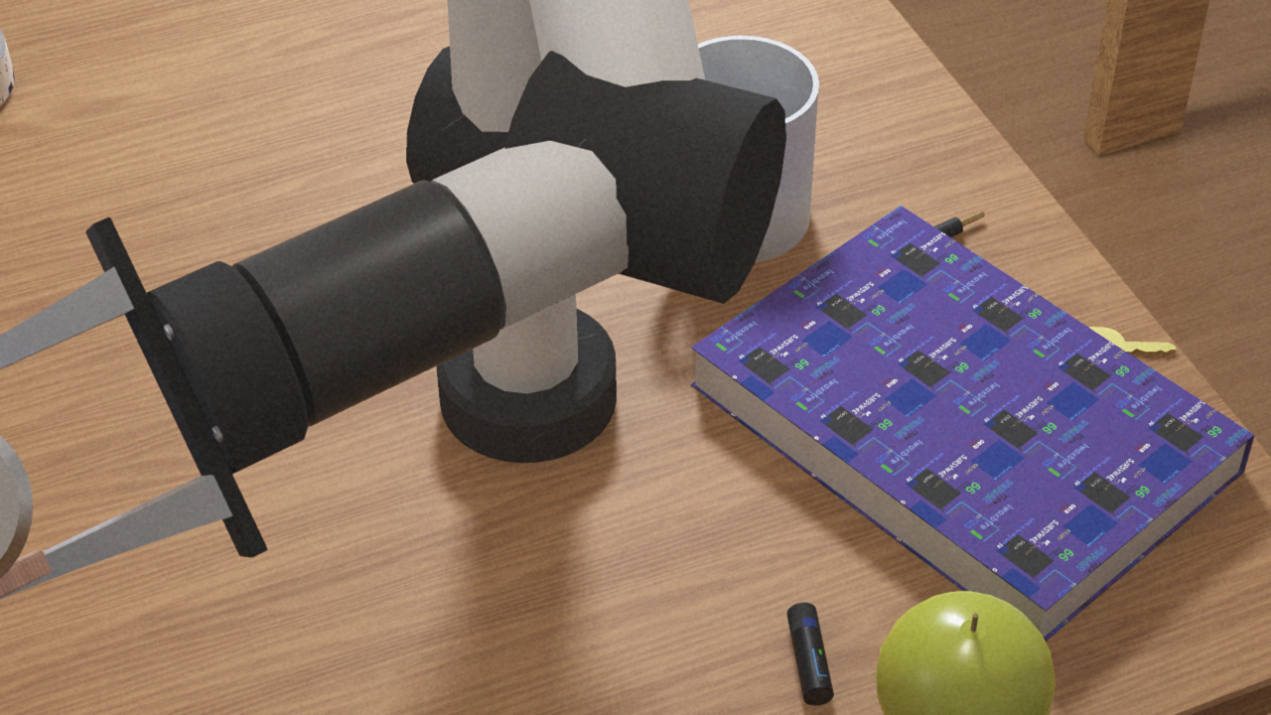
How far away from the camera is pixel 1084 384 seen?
44.52 inches

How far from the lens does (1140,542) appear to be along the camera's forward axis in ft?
3.539

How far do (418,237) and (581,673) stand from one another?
1.295ft

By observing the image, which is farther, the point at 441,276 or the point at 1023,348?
the point at 1023,348

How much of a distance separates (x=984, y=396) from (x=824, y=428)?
0.278 ft

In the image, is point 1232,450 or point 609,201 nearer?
point 609,201

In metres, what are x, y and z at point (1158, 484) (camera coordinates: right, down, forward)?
(0.254, 0.061, 1.084)

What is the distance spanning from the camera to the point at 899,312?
1169 millimetres

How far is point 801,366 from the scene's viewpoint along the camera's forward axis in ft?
3.743

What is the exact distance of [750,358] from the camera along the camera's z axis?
114.5 cm

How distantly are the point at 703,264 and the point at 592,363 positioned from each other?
0.420 meters

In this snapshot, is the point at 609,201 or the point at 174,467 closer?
the point at 609,201

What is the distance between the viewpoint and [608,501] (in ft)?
3.660

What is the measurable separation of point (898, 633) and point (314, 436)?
1.101 ft

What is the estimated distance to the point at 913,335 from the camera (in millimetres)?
1157

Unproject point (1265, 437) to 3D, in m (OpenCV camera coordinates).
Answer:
(0.683, 0.087, 2.420)

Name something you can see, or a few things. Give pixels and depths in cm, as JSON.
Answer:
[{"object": "book", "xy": [971, 418], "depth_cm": 111.5}]

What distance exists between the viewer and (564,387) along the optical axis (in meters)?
1.123
